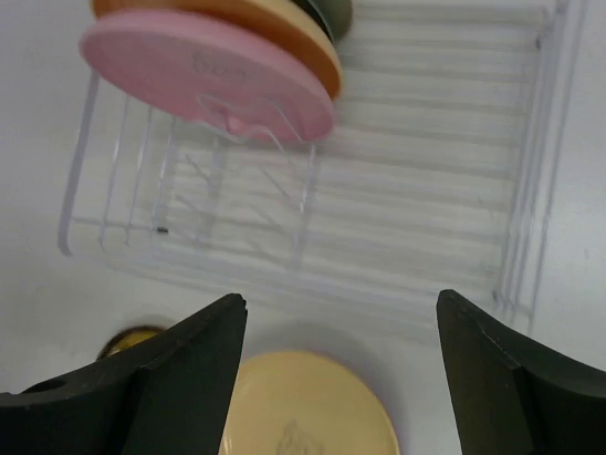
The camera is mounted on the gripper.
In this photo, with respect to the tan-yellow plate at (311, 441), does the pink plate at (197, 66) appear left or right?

left

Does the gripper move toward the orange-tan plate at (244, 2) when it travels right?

no

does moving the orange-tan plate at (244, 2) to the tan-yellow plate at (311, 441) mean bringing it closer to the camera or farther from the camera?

farther

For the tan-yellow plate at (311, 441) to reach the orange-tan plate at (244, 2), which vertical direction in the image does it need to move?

up

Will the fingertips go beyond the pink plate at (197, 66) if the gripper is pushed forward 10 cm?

no

